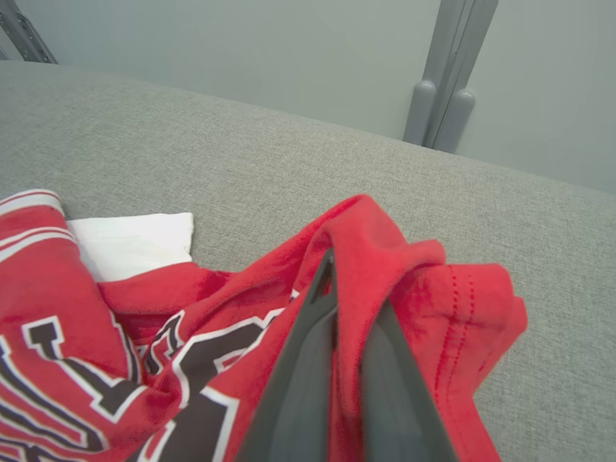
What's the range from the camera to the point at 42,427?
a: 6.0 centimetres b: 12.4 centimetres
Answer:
b
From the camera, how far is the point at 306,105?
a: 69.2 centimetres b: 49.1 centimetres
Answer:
a
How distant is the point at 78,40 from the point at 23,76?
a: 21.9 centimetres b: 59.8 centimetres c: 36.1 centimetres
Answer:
b
